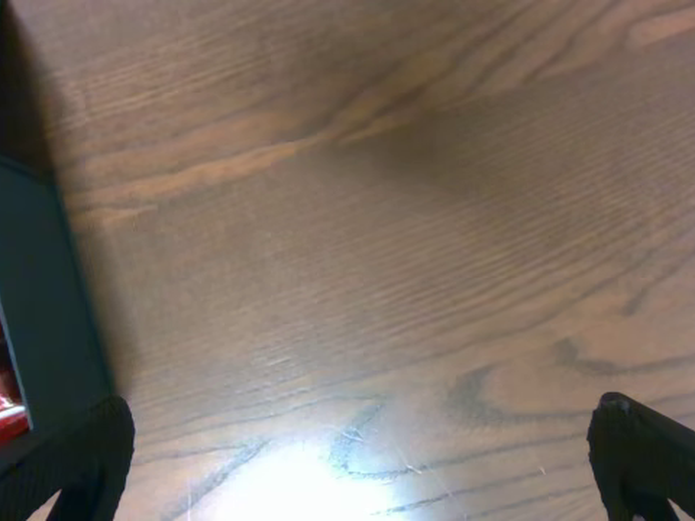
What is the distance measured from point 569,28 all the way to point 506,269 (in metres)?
0.186

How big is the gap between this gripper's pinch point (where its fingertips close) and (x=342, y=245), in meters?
0.240

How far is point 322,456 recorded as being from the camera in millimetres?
317

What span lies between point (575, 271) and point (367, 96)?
0.193 meters

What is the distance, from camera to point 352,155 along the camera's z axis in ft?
1.107

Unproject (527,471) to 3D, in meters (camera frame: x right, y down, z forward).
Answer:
(0.119, 0.140, 0.307)

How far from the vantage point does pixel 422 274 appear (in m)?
0.326

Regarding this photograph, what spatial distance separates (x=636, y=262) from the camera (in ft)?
1.040

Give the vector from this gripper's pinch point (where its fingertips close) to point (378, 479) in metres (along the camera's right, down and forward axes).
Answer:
(0.019, 0.112, 0.218)

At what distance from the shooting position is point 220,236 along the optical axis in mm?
337

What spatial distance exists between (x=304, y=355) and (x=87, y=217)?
0.187 meters

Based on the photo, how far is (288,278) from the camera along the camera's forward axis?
331 mm

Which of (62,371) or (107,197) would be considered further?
(107,197)

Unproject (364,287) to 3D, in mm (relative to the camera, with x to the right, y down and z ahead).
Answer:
(12, 18, 327)

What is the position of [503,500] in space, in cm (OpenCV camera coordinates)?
(10.3, 15.8, 30.6)

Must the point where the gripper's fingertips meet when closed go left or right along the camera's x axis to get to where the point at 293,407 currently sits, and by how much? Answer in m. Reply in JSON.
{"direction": "left", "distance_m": 0.039}

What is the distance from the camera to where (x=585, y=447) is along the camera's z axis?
12.06 inches

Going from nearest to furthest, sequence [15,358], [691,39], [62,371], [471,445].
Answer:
[15,358] < [62,371] < [471,445] < [691,39]

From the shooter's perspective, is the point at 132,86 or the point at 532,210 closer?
the point at 532,210

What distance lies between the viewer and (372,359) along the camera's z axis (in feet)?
1.054

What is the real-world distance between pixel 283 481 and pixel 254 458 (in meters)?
0.025

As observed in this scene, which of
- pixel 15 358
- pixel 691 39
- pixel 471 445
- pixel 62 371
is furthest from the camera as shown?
pixel 691 39

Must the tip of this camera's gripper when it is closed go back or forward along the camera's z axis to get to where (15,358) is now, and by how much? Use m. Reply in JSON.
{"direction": "forward", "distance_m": 0.157}

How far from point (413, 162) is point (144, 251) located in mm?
203

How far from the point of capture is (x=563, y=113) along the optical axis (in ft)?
1.087

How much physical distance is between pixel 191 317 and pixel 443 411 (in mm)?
185

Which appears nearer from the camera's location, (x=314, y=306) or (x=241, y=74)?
(x=314, y=306)
